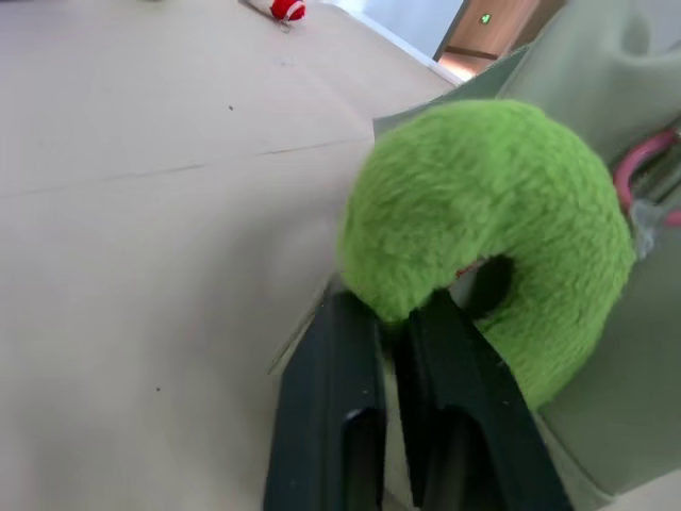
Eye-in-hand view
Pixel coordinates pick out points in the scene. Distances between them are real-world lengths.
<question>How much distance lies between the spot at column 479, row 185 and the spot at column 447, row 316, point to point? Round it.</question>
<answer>2 centimeters</answer>
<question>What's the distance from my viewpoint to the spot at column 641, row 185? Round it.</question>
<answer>10 centimeters</answer>
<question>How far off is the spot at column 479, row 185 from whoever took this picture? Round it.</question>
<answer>7 centimeters</answer>
